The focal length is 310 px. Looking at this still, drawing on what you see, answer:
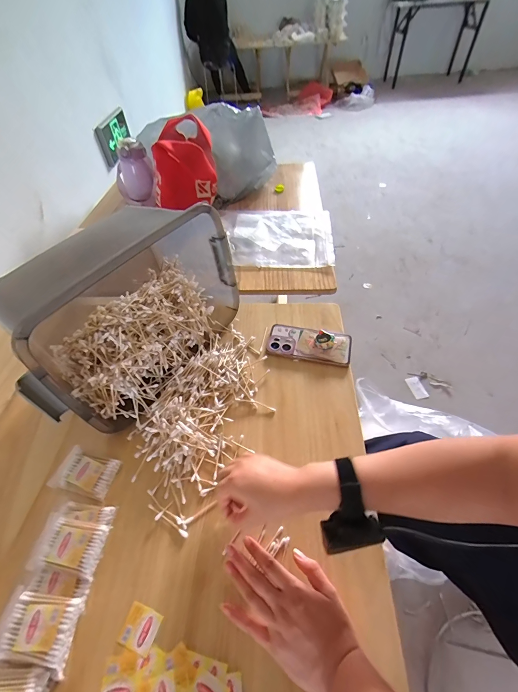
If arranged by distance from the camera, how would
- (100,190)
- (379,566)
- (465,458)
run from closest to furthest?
(465,458) < (379,566) < (100,190)

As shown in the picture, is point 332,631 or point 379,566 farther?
point 379,566

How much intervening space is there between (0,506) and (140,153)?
1.031m

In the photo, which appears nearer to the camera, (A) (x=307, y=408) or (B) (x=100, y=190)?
(A) (x=307, y=408)

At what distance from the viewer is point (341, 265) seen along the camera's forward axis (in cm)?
168.0

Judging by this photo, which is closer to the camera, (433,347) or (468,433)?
(468,433)

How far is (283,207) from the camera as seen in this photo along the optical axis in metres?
1.034

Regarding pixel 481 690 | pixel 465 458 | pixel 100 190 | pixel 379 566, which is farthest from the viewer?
pixel 100 190

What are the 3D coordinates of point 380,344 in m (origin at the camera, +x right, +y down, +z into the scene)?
(0.518, -0.006, 1.325)

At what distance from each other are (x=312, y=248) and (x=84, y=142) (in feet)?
3.431

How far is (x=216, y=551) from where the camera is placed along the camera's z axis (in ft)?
1.370

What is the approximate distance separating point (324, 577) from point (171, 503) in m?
0.225

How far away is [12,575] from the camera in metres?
0.401

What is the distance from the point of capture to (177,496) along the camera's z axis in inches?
18.04

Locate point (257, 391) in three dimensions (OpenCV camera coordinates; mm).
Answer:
(-2, 82, 564)

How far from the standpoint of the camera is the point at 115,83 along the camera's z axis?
1.532m

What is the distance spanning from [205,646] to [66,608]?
0.169m

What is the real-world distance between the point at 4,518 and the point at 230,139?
1.152 meters

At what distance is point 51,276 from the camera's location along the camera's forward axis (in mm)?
490

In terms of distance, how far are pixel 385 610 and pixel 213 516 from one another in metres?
0.238

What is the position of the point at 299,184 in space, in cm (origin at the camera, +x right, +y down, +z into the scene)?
(14.7, -59.3, 114.5)

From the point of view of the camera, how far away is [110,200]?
1.132 meters

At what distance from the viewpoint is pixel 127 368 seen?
51.1 cm
